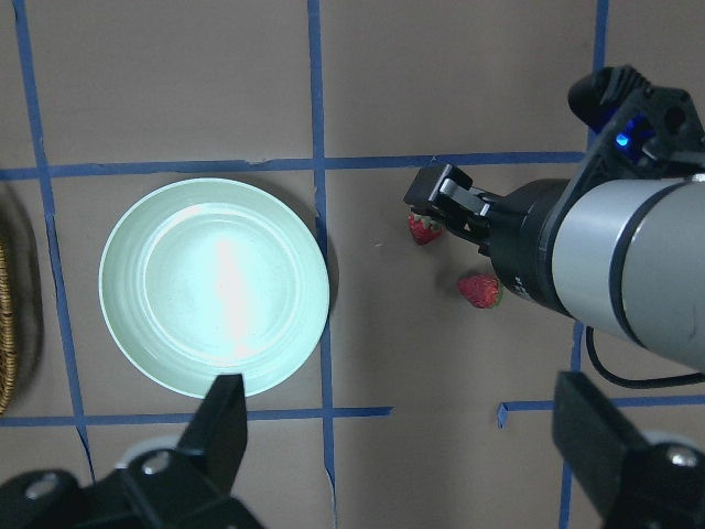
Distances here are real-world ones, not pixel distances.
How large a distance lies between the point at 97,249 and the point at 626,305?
1.364 ft

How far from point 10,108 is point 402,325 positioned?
0.38 m

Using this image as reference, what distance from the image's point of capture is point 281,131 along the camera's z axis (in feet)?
1.41

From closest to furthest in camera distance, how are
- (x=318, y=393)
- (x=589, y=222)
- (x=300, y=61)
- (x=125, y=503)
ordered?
(x=125, y=503) < (x=589, y=222) < (x=300, y=61) < (x=318, y=393)

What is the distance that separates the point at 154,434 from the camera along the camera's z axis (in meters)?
0.49

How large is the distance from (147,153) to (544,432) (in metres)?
0.44

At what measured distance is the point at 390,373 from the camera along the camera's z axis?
480 millimetres

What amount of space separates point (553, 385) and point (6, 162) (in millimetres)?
522

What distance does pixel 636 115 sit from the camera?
231mm

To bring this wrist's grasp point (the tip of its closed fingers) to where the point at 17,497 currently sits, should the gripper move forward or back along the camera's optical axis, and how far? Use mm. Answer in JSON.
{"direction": "back", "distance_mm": 67}

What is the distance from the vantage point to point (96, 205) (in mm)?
440

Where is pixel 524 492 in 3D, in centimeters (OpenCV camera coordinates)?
(16.3, 22.8, 51.2)

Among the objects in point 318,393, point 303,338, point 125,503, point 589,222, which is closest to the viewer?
point 125,503

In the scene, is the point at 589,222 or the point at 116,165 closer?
the point at 589,222

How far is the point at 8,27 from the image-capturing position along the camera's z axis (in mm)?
408

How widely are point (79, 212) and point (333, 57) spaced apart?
0.25m

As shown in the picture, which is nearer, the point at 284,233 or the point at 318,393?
the point at 284,233

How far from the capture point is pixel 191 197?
16.85 inches

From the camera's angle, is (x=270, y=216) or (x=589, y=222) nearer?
(x=589, y=222)

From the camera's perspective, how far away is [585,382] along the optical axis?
136 mm

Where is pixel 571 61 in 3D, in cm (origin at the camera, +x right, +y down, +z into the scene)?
(17.2, -16.5, 42.3)

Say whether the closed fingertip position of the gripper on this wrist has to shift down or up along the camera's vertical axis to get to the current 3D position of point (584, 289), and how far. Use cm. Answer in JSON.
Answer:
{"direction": "up", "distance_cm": 2.7}

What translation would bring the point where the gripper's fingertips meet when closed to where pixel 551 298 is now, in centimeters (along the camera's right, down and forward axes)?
(7.9, -2.2, 8.6)

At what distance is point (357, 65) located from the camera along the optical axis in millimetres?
420

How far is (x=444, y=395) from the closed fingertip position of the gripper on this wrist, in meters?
0.34

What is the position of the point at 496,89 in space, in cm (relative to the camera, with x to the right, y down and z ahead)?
(11.1, -14.3, 42.6)

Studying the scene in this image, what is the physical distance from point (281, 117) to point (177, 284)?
17.0 centimetres
